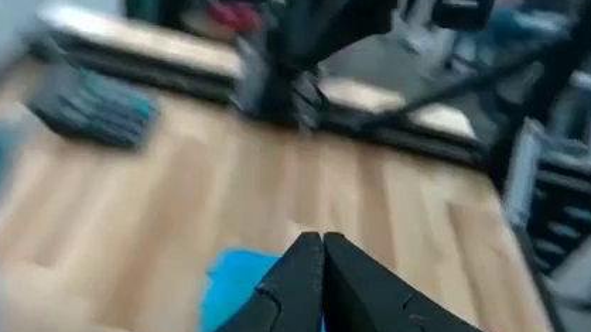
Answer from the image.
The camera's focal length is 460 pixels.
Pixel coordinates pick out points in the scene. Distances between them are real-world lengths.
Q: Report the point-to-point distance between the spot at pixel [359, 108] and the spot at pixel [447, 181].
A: Straight line: 17.8 centimetres.
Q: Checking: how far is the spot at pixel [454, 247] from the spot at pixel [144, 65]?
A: 50.9 centimetres
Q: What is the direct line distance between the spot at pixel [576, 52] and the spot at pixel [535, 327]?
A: About 35.4 centimetres, straight-line.
